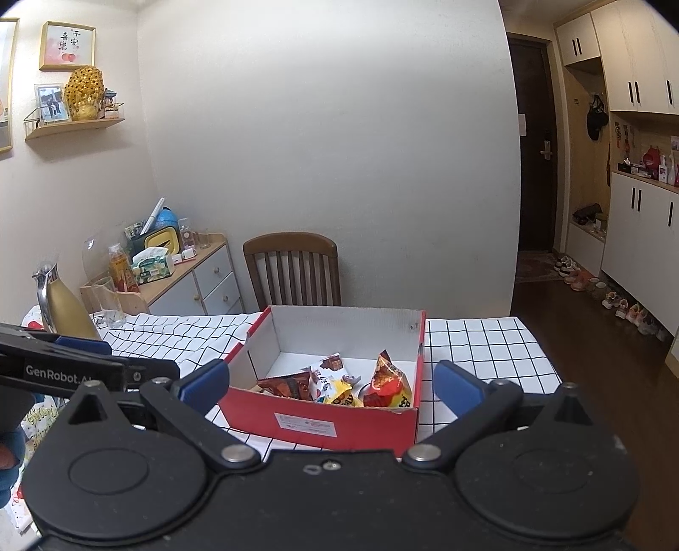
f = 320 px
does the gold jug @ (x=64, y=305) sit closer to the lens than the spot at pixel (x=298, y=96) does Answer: yes
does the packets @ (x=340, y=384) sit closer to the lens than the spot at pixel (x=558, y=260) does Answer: yes
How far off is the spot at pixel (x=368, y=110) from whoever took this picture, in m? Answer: 1.025 m
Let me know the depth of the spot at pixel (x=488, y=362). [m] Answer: 0.493 m
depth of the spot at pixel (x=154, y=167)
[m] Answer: 1.229 m
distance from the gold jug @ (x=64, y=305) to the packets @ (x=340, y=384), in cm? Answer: 61.3 cm
